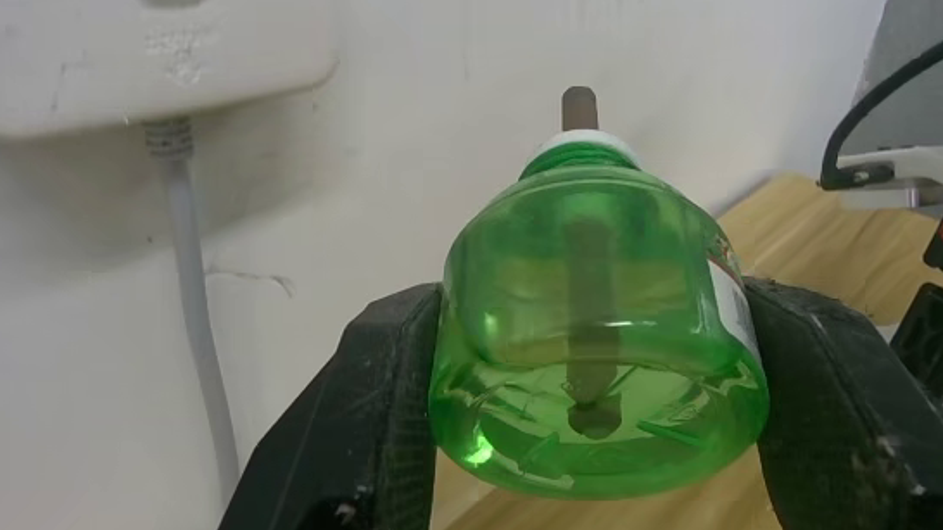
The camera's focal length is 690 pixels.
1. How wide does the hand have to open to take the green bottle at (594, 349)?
around 39 mm
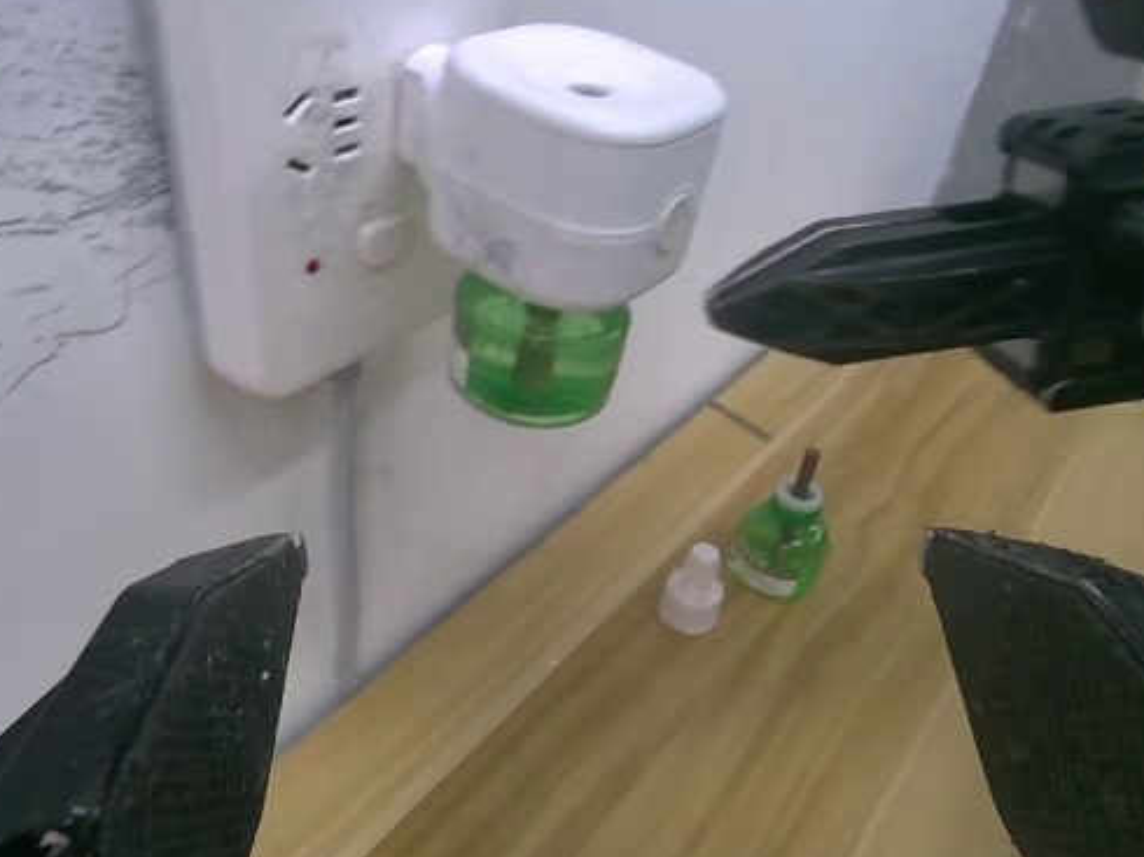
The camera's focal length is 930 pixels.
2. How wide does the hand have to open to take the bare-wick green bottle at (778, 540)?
around 37 mm
